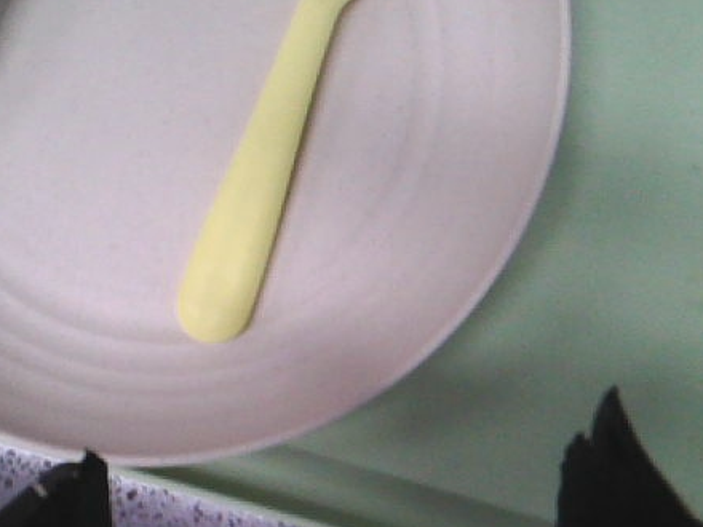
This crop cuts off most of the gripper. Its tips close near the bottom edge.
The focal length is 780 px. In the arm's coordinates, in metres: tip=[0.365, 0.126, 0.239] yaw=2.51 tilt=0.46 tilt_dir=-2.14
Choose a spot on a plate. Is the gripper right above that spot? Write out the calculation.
Plate: pixel (5, 281)
Going straight down, the gripper lands at: (343, 443)
Error right in the image ~ -0.099 m
Error up in the image ~ 0.050 m
Image right, in the arm's axes = (cos(yaw), sin(yaw)) = (cos(2.51), sin(2.51)) = (-0.807, 0.590)
Image up, in the arm's axes = (-sin(yaw), cos(yaw)) = (-0.590, -0.807)
Move = error right * image right + error up * image up = -0.099 * (-0.807, 0.590) + 0.050 * (-0.590, -0.807) = (0.050, -0.099) m
Target = tip + move = (0.365, 0.126) + (0.050, -0.099) = (0.415, 0.027) m
Length of the move = sqrt(0.050**2 + (-0.099)**2) = 0.111 m
Lined up (within 0.02 m)? 0.111 >= 0.02, so no
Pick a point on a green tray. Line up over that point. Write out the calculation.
Green tray: pixel (652, 281)
Going straight down, the gripper lands at: (343, 443)
Error right in the image ~ 0.094 m
Error up in the image ~ 0.046 m
Image right, in the arm's axes = (cos(yaw), sin(yaw)) = (cos(2.51), sin(2.51)) = (-0.807, 0.590)
Image up, in the arm's axes = (-sin(yaw), cos(yaw)) = (-0.590, -0.807)
Move = error right * image right + error up * image up = 0.094 * (-0.807, 0.590) + 0.046 * (-0.590, -0.807) = (-0.103, 0.018) m
Target = tip + move = (0.365, 0.126) + (-0.103, 0.018) = (0.262, 0.144) m
Length of the move = sqrt((-0.103)**2 + 0.018**2) = 0.105 m
Lined up before the move (within 0.02 m)? 0.105 >= 0.02, so no
